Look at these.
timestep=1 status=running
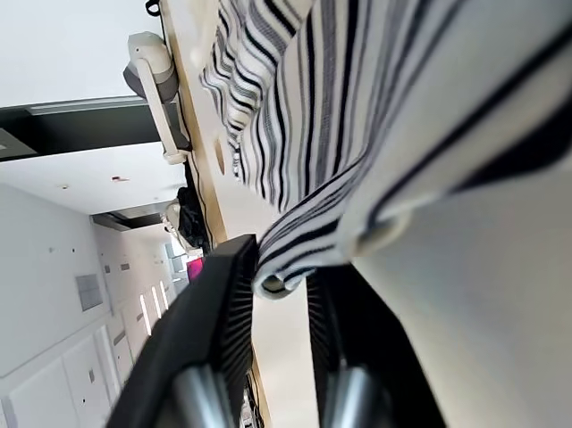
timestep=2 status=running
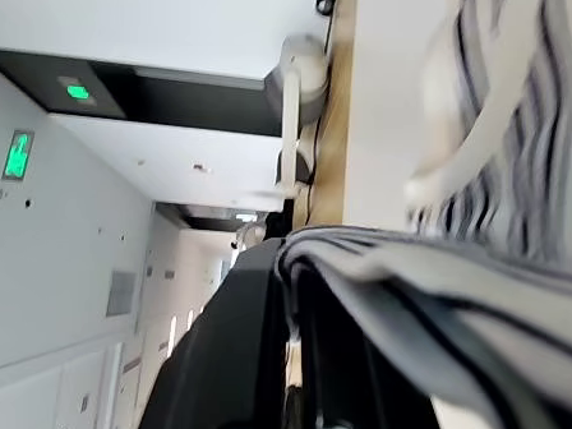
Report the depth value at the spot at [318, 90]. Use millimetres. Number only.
627
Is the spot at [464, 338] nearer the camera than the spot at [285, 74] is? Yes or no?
Yes.
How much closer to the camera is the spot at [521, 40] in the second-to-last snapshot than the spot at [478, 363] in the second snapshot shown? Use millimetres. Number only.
22
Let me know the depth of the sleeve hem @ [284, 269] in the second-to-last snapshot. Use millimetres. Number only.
82
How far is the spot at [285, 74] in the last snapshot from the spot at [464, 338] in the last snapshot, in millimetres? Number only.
599
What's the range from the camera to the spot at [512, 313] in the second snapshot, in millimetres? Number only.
73
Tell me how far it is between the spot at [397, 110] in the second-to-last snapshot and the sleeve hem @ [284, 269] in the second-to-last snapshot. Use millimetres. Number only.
52
